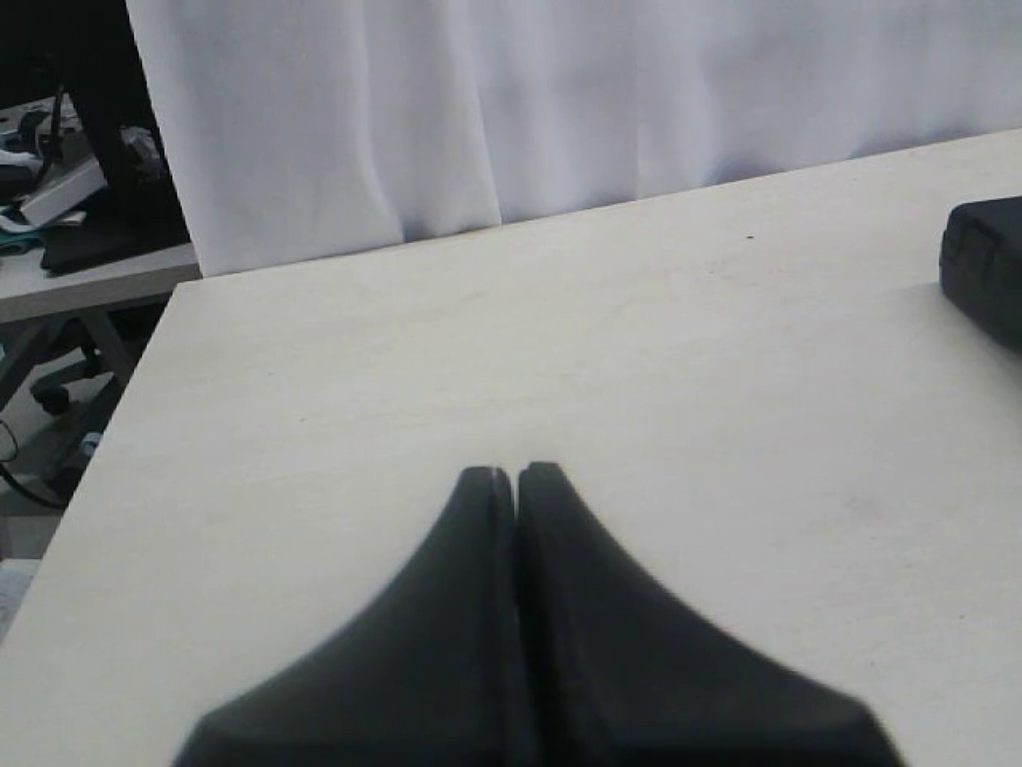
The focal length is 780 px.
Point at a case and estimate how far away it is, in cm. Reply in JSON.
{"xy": [987, 266], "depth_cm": 44.1}
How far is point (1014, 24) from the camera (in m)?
0.662
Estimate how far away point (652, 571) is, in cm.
35.0
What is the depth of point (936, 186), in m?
0.628
